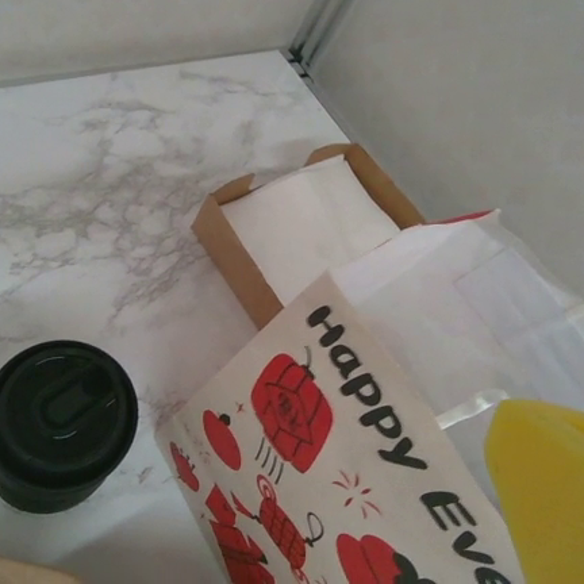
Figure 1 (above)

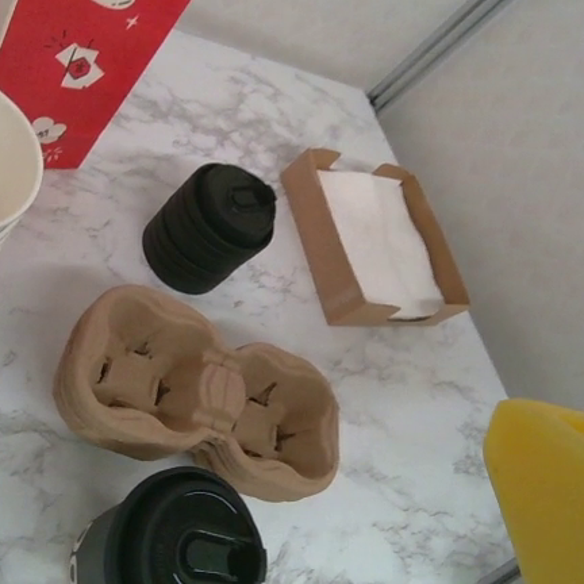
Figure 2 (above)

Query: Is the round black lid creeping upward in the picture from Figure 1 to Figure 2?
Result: yes
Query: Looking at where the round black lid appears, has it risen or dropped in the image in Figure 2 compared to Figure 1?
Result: risen
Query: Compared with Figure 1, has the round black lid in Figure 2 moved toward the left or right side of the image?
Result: right
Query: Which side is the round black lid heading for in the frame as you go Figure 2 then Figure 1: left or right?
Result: left
